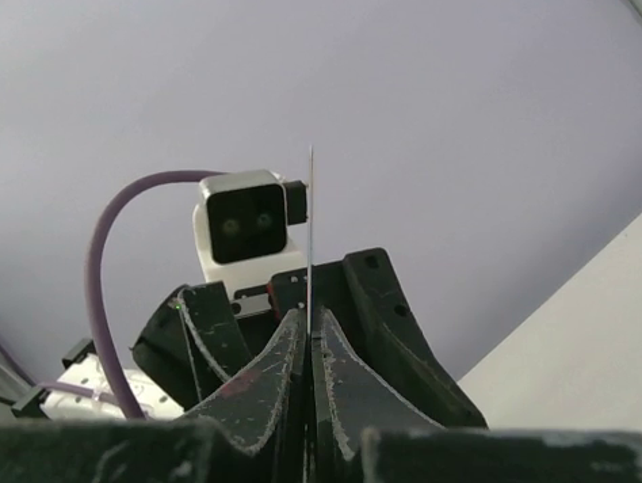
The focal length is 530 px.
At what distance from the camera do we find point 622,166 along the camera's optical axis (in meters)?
0.79

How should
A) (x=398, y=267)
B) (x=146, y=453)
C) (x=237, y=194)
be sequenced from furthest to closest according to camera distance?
(x=398, y=267), (x=237, y=194), (x=146, y=453)

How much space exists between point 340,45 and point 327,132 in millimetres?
120

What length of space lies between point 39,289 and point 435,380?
2.416 feet

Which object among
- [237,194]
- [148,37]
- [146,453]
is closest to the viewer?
[146,453]

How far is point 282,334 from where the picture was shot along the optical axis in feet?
0.40

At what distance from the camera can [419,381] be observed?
20.1 centimetres

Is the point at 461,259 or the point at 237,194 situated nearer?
the point at 237,194

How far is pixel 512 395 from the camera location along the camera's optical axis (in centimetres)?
64.9

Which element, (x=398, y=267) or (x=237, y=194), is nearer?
(x=237, y=194)

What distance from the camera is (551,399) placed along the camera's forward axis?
594 mm

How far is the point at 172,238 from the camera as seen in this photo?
0.76 metres

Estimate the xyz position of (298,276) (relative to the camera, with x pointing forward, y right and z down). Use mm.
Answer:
(263, -11, 17)

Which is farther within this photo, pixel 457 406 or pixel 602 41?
pixel 602 41

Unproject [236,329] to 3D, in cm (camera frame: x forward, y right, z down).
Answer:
(22.8, -3.6, 3.8)

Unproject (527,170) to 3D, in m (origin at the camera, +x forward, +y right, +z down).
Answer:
(0.786, 0.307, -0.106)

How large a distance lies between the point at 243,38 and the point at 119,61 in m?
0.17

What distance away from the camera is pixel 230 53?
734 millimetres

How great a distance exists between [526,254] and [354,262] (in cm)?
62.1

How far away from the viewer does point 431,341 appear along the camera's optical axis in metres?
0.82

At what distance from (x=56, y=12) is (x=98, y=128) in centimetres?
15.8

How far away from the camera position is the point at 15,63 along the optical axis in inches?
28.36

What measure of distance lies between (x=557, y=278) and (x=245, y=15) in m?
0.60
